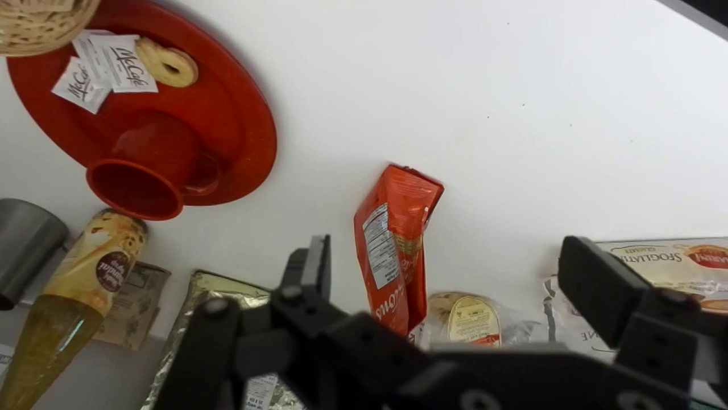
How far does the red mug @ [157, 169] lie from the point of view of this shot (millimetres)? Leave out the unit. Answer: 390
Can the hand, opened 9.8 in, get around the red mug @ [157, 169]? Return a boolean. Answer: true
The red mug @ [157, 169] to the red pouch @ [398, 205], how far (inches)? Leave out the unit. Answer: 9.2
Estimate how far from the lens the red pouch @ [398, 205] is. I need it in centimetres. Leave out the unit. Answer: 43.2
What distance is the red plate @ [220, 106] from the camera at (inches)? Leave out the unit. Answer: 16.5
